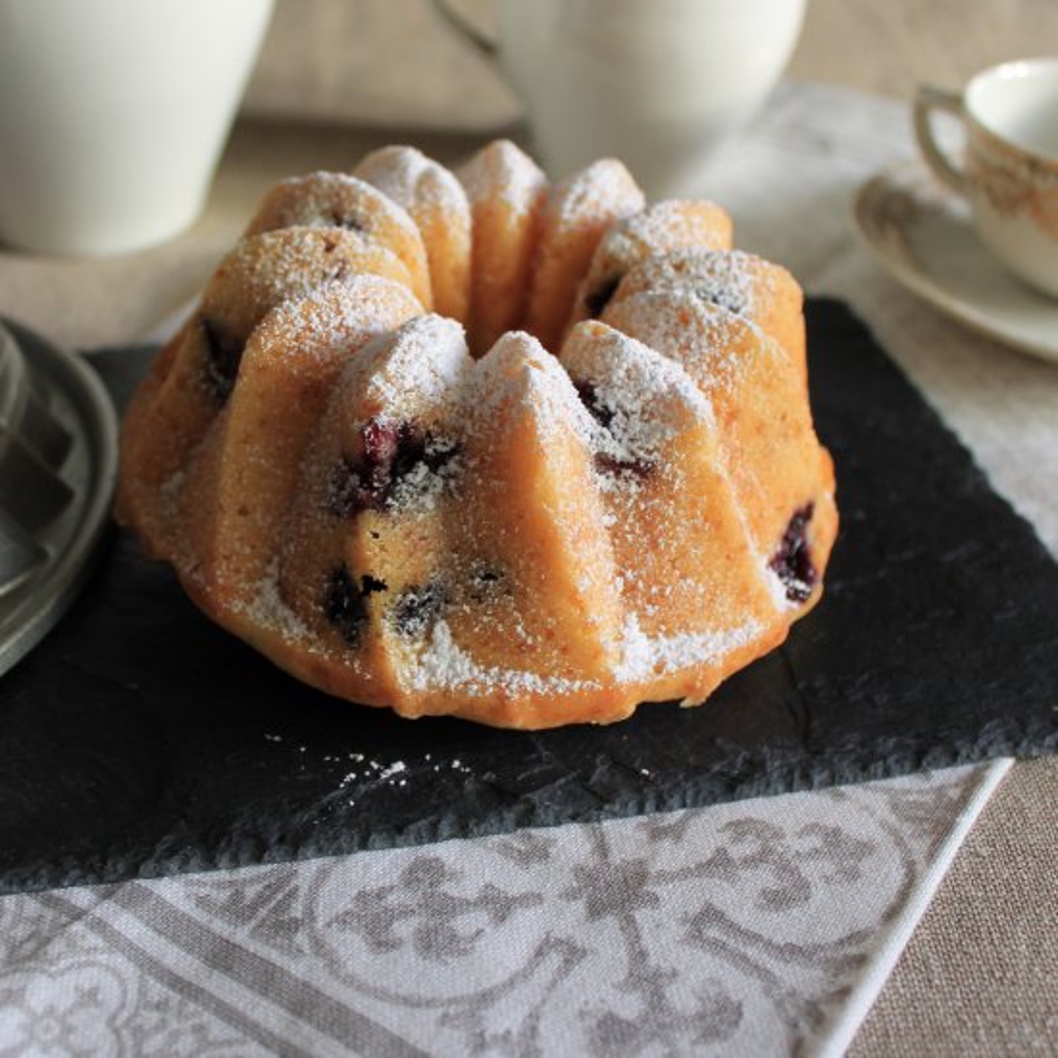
Seen from the camera, the mini bundt cake at <487, 443> lies at a depth of 18.2 inches.
Measured from the camera, the spot at pixel <124, 768> is 18.6 inches away.
The spot at pixel <503, 301> has a depth from the camera of 21.5 inches.
The spot at pixel <495, 183> is at a depth of 21.6 inches.
The spot at pixel <52, 830> lies at roughly 17.9 inches from the camera.
The straight-line distance between the mini bundt cake at <487, 443> and the spot at pixel <503, 301> is 3.7 inches.
